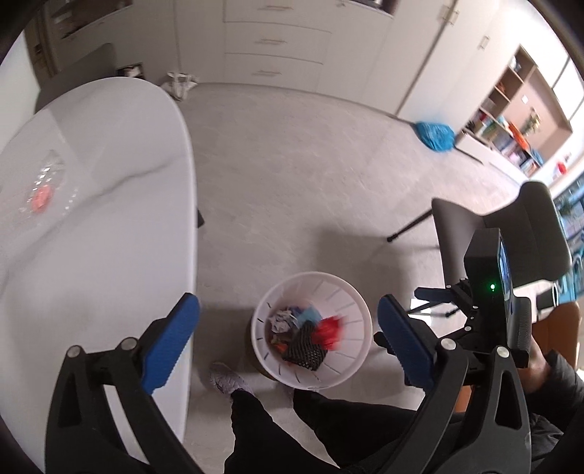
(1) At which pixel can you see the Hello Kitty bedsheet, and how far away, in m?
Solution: There isn't a Hello Kitty bedsheet in this view.
